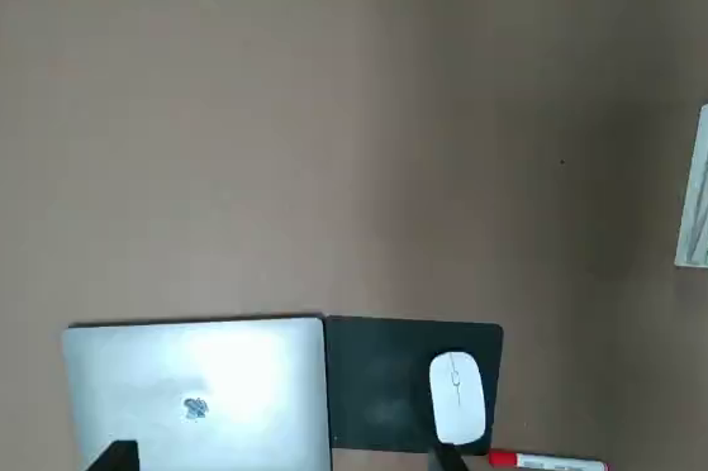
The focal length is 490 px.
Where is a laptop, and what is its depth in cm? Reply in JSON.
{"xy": [219, 400], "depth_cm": 57.5}
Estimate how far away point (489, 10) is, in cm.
50.9
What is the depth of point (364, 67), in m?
0.52
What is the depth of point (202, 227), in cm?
55.3
